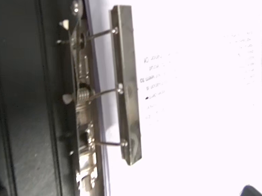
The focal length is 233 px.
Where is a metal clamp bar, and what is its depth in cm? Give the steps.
Position in the image: (127, 82)
Edges: (120, 5), (132, 164)
Size in the image = √((132 − 120)² + (164 − 5)²) = 159 px
Real size ≈ 6.8 cm
Distance = focal length × real size ÷ size in the image = 233 × 6.8 ÷ 159 = 10.0 cm
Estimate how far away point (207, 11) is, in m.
0.18
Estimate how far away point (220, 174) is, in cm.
20.7
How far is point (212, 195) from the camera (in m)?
0.20
